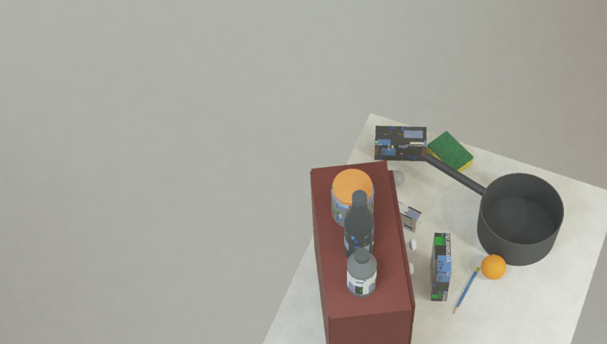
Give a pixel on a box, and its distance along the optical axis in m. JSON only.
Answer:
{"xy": [400, 143], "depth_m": 2.919}

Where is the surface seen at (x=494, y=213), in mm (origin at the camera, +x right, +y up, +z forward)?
(479, -103, 2886)

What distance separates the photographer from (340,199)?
93.72 inches

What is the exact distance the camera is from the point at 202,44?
4090 millimetres

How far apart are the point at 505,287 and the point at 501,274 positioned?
4.4 cm

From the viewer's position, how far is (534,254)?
2766 millimetres

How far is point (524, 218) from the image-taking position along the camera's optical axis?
113.19 inches

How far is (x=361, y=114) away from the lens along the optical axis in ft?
12.84

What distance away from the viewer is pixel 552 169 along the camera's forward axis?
3.78 metres

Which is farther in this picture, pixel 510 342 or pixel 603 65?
pixel 603 65

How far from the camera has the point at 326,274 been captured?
241.6cm

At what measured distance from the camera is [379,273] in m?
2.41

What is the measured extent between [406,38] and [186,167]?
91.2 cm

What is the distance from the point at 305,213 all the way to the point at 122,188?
0.61 m

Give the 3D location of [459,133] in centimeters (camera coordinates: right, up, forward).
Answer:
(52.4, 12.8, 386.1)

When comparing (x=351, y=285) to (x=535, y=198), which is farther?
(x=535, y=198)

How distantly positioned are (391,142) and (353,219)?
2.177 feet

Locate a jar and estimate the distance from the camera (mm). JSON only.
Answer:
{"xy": [346, 190], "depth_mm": 2388}
